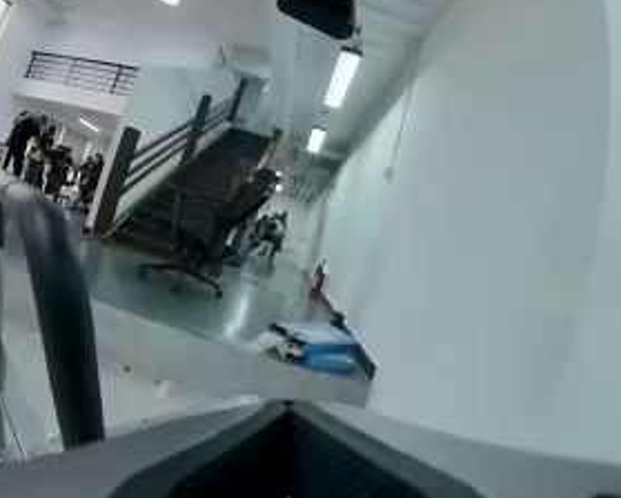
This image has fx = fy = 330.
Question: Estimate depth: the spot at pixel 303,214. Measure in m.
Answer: The estimated depth of the spot at pixel 303,214 from the camera is 6.536 m.

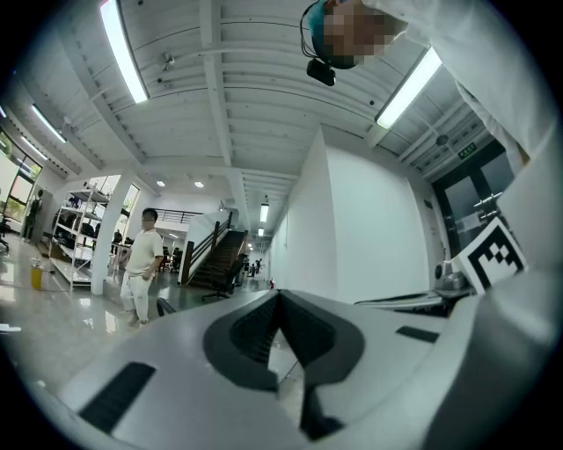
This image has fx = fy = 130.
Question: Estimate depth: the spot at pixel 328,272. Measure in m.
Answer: The estimated depth of the spot at pixel 328,272 from the camera is 1.024 m.

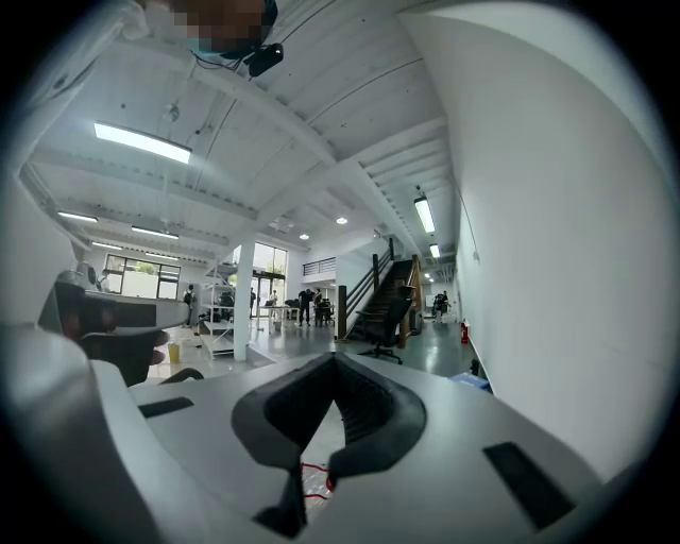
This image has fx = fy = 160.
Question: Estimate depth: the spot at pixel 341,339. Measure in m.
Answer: The estimated depth of the spot at pixel 341,339 from the camera is 3.497 m.

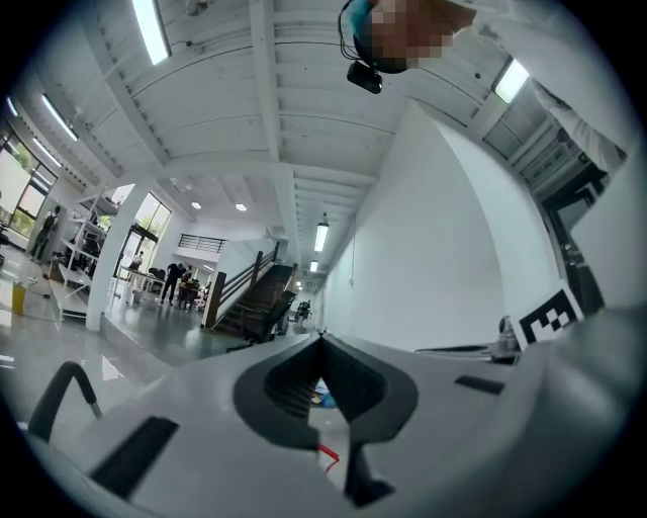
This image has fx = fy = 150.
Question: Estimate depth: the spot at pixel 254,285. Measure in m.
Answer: The estimated depth of the spot at pixel 254,285 from the camera is 4.756 m.

